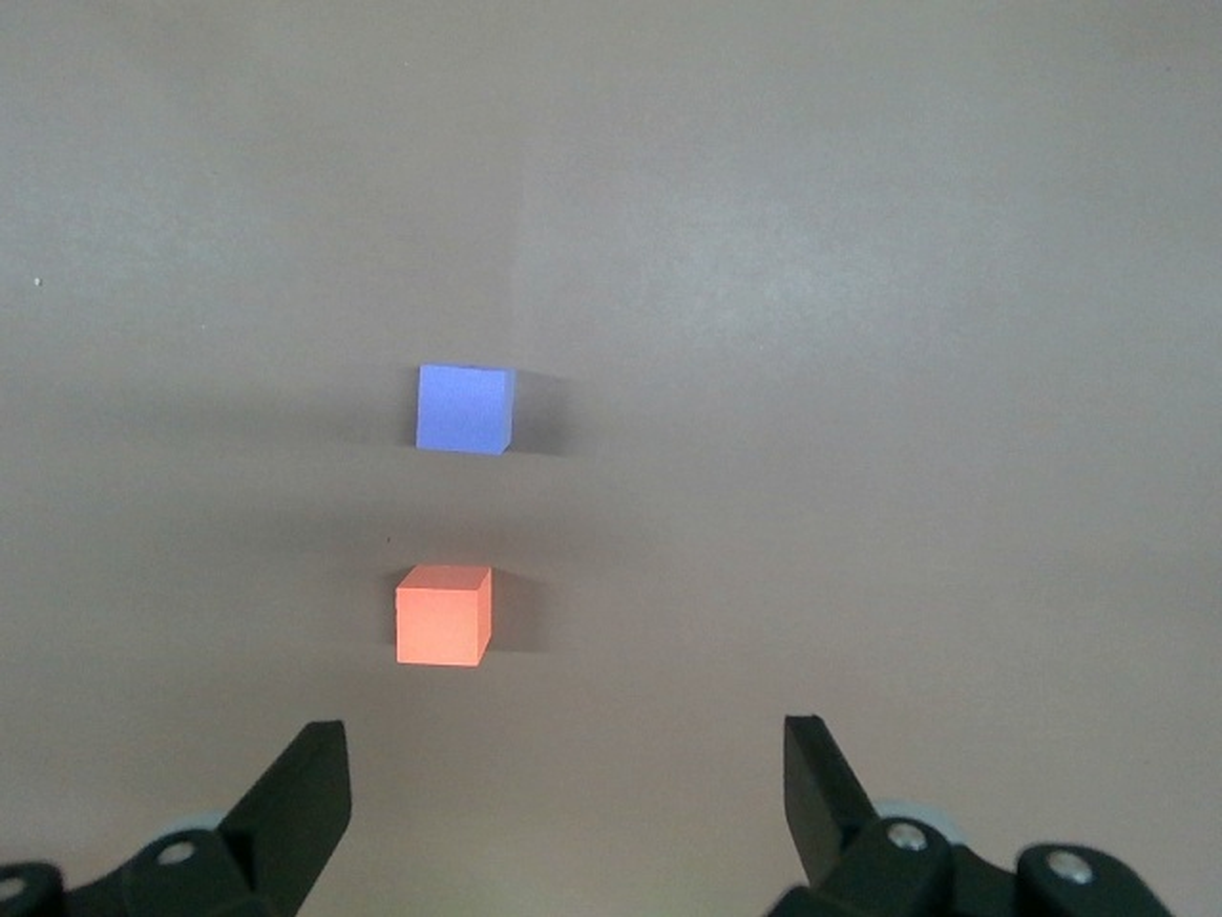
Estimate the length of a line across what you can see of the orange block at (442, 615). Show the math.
True span ≈ 7.6 cm
Edges: (441, 663), (444, 565)
Span in pixels = sqrt((444 - 441)^2 + (663 - 565)^2) = 98 px
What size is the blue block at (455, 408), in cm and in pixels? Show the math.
True span ≈ 6.6 cm
Edges: (418, 406), (511, 412)
Span in pixels = sqrt((511 - 418)^2 + (412 - 406)^2) = 93 px
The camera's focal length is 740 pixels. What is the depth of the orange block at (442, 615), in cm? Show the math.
Depth = focal length * true span / span in pixels = 740 * 7.6 / 98 = 57.4 cm
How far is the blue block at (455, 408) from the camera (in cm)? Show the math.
Depth = focal length * true span / span in pixels = 740 * 6.6 / 93 = 52.5 cm
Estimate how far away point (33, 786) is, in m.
0.650
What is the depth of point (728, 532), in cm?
60.0
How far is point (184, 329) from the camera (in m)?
0.575
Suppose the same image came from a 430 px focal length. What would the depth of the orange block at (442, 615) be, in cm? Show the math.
Depth = focal length * true span / span in pixels = 430 * 7.6 / 98 = 33.3 cm
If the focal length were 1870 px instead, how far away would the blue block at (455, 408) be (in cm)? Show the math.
Depth = focal length * true span / span in pixels = 1870 * 6.6 / 93 = 132.7 cm
